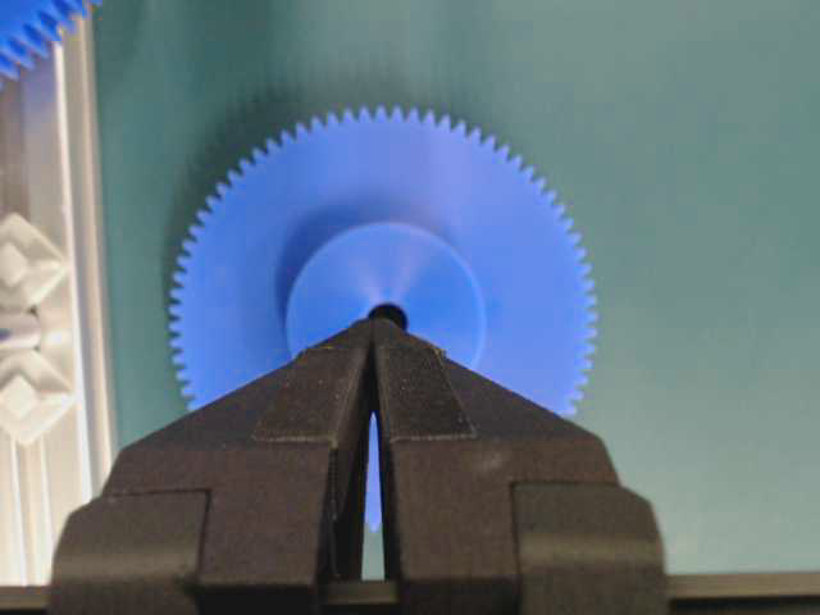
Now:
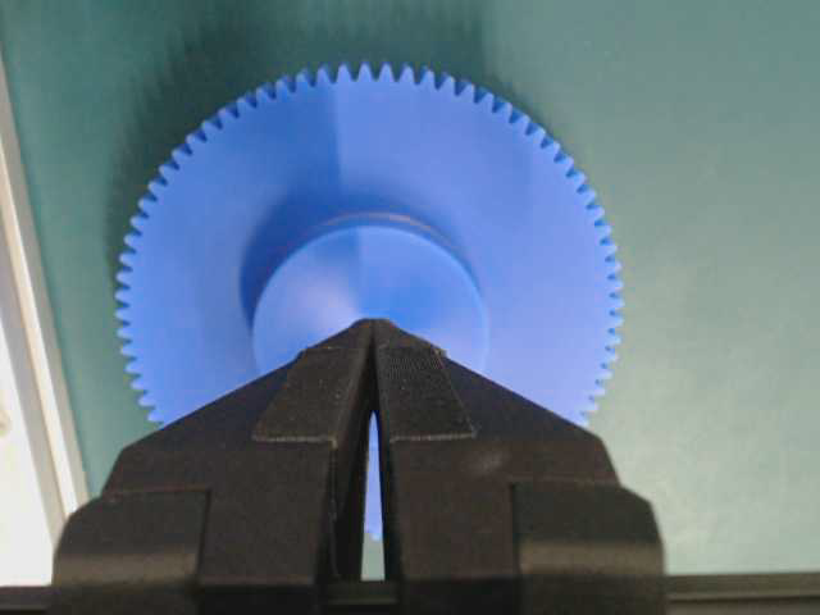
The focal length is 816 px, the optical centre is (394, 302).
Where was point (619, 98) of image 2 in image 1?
[577, 143]
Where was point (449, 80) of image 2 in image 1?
[445, 119]
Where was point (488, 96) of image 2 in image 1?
[476, 131]
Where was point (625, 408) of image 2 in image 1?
[605, 409]
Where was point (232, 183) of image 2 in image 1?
[274, 201]
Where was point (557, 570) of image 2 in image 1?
on the gripper
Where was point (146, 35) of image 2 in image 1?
[208, 95]
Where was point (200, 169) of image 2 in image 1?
[249, 190]
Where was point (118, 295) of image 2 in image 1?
[174, 296]
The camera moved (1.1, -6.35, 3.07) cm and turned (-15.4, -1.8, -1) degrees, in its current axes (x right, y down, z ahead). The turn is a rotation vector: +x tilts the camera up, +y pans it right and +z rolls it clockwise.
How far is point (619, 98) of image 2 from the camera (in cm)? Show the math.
Match in image 1: (577, 143)
Lens distortion: small
With the camera's turn undone = (577, 143) rotated by (15.4, 1.8, 1) degrees = (628, -102)
Shift in y = -102 - 98 = -200 px
Pixels from centre = -102 - 302 = -404 px
Depth = (focal length * move down - pixels from centre * move ahead) / shift = (816 * (-6.35) - (-404) * 3.07) / (-200) = (-5181.6 - (-1240.28)) / (-200) = -3941.32 / (-200) = 19.7 cm
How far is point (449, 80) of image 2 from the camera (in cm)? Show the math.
Match in image 1: (445, 119)
Lens distortion: small
With the camera's turn undone = (445, 119) rotated by (15.4, 1.8, 1) degrees = (483, -132)
Shift in y = -132 - 80 = -212 px
Pixels from centre = -132 - 302 = -434 px
Depth = (focal length * move down - pixels from centre * move ahead) / shift = (816 * (-6.35) - (-434) * 3.07) / (-212) = (-5181.6 - (-1332.38)) / (-212) = -3849.22 / (-212) = 18.2 cm
